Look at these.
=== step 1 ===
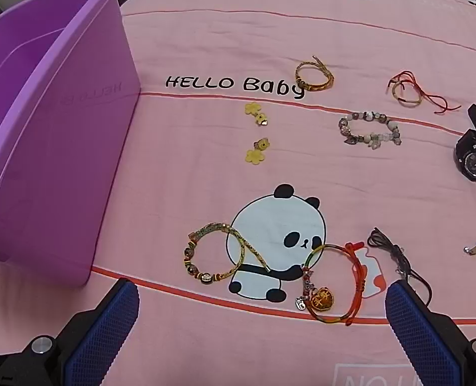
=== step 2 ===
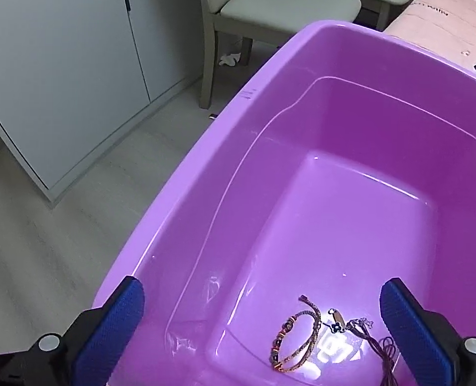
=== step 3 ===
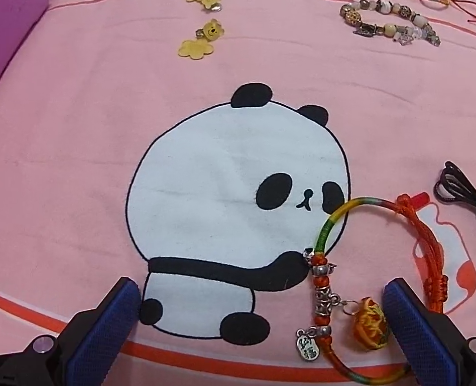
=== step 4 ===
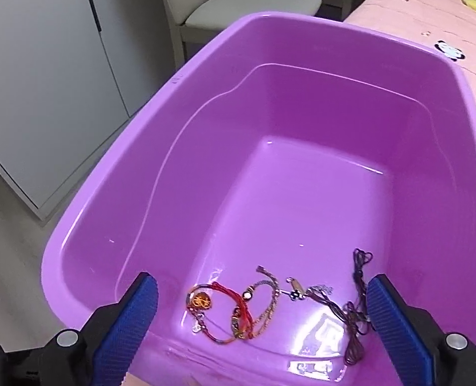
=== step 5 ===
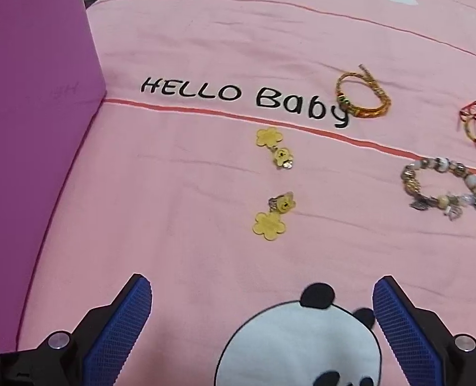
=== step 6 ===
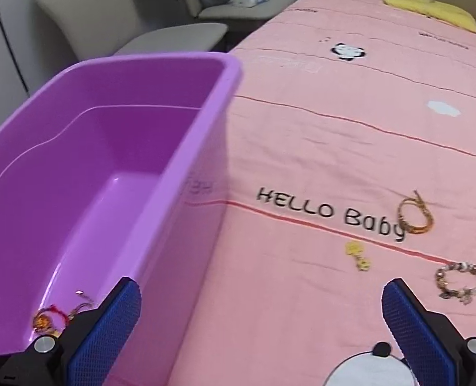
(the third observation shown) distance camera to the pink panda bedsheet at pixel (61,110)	15.5 centimetres
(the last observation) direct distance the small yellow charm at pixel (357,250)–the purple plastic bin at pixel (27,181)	40.1 centimetres
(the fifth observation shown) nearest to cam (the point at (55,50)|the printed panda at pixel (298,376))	the printed panda at pixel (298,376)
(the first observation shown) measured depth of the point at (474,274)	24.1 centimetres
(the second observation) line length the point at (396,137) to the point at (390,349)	24.5 centimetres
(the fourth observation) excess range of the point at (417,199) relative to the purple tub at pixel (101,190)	10.6 centimetres
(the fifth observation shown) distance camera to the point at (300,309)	16.8 centimetres
